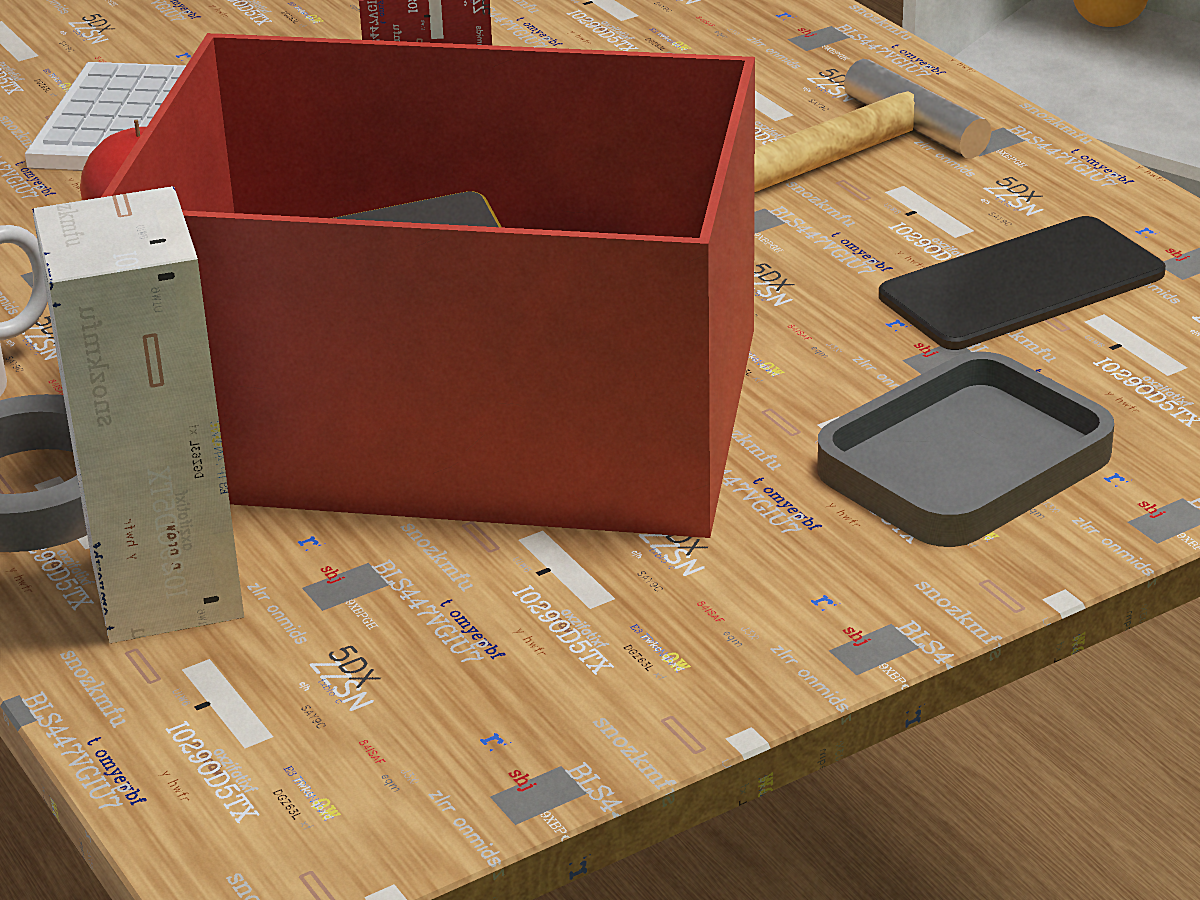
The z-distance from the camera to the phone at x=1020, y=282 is 5 feet.
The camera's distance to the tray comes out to 5 feet.
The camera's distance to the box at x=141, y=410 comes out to 4 feet.
